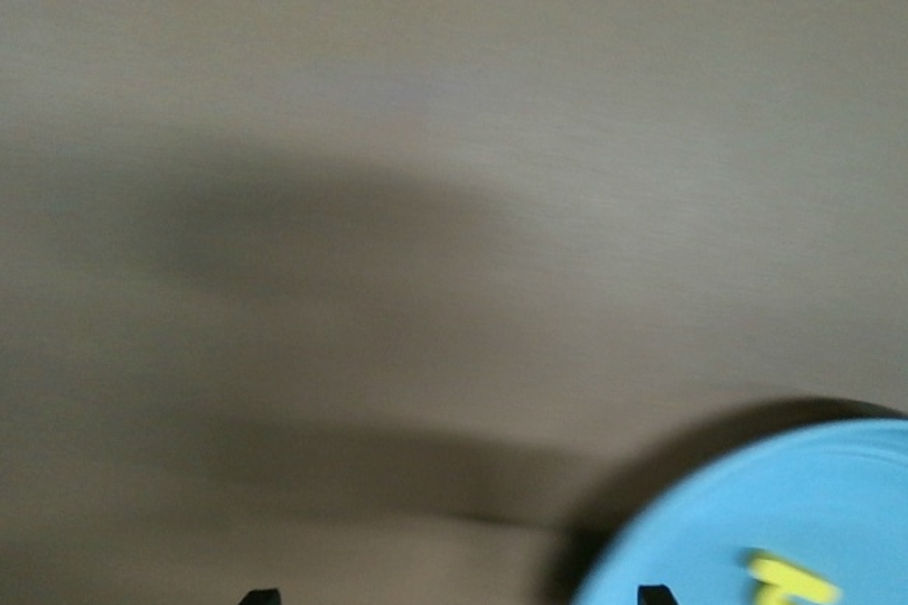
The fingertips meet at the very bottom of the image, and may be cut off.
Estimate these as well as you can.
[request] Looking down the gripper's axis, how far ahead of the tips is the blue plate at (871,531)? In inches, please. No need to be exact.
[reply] 2 in.
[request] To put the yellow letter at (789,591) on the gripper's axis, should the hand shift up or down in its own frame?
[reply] Down.
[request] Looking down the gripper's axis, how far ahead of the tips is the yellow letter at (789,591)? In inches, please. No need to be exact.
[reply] 2 in.
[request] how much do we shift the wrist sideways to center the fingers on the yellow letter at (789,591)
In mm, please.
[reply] 114 mm right.
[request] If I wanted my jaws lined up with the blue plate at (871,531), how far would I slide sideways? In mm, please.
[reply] 147 mm right.
